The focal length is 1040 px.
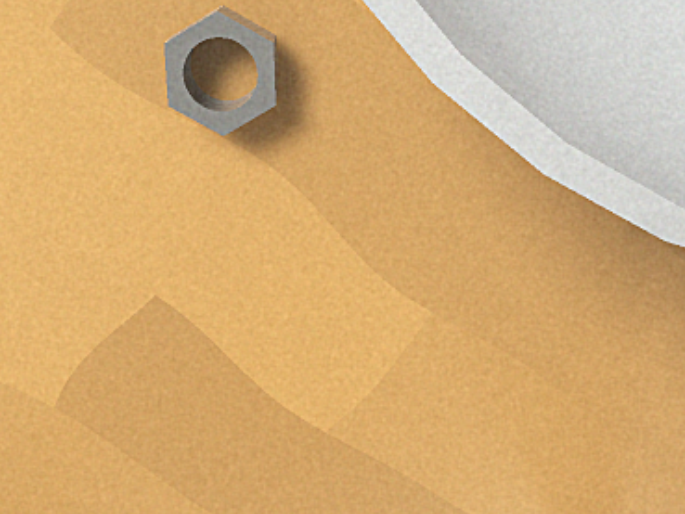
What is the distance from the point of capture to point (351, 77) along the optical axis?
13.1 centimetres

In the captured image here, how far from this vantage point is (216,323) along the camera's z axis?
142mm

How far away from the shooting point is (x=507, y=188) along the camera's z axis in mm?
136

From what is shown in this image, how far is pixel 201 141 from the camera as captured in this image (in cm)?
13.3

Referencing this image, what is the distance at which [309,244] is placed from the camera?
5.43 inches

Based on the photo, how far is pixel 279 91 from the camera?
0.430 ft

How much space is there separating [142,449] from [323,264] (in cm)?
3.8

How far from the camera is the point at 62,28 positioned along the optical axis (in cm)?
12.8

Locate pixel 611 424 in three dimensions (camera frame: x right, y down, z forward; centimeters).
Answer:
(3.8, 2.4, 14.8)

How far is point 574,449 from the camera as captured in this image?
0.149 m

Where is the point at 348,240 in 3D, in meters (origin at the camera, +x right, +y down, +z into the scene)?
(0.001, -0.002, 0.138)
